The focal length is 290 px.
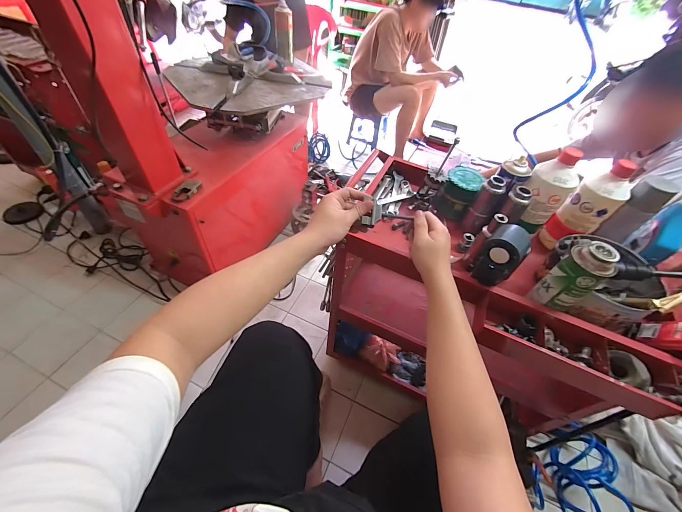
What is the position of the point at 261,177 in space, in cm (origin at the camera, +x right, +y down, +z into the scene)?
(-42.0, -41.7, 154.3)

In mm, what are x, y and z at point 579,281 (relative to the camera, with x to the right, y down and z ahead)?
(396, 43, 484)

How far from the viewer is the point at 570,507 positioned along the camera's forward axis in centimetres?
94.0

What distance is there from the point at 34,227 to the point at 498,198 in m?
2.16

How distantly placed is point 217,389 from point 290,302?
0.84 m

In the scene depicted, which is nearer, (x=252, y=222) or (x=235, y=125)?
(x=235, y=125)

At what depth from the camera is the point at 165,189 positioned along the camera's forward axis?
0.94 m

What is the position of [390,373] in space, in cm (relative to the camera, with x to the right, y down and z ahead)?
(17.7, 42.1, 104.1)

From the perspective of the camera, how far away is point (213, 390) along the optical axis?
1.676ft

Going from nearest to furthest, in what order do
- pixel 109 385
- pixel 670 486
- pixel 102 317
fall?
pixel 109 385
pixel 670 486
pixel 102 317

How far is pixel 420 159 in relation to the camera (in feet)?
6.61

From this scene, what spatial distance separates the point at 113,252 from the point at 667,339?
6.353 feet

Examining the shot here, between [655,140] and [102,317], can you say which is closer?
[655,140]

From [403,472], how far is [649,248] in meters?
0.69

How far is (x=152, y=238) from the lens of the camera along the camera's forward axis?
1.36 m

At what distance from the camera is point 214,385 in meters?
0.52

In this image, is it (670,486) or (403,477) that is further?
(670,486)

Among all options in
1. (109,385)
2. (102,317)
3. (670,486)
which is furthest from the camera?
(102,317)

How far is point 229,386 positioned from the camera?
1.671 feet

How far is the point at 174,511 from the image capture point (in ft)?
1.31

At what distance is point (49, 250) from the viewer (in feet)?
4.61

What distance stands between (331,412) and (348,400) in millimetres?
79

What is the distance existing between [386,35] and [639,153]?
145.7 cm
